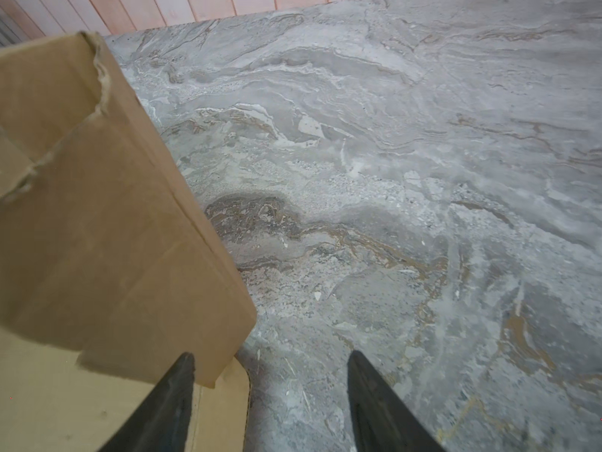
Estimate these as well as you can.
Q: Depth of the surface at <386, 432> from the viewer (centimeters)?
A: About 6.9 cm.
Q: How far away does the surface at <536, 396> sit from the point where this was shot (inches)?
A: About 6.3 in.
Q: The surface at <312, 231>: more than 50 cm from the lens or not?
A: No.
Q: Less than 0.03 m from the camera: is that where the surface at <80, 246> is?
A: No.
